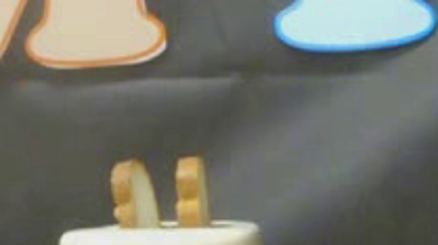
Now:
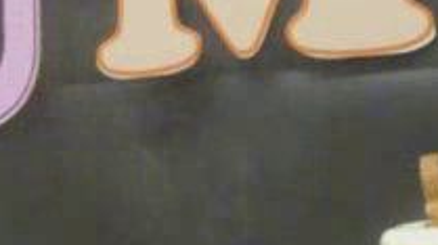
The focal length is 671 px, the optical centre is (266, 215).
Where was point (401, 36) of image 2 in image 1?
[133, 47]
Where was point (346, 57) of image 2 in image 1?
[82, 67]
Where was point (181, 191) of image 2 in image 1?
out of view
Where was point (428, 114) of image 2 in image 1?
[157, 121]
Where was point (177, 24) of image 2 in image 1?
out of view
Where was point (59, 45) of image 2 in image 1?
out of view
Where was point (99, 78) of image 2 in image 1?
out of view
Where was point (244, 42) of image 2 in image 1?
out of view
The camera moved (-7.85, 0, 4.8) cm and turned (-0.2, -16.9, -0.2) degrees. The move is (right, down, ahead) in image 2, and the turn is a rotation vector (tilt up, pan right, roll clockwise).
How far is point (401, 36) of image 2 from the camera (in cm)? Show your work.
In image 1: (133, 47)
Lens distortion: too large to triangulate
Depth by eye: about 66.6 cm
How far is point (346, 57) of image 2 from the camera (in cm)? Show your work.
In image 1: (82, 67)
Lens distortion: too large to triangulate
Depth by eye: about 68.7 cm
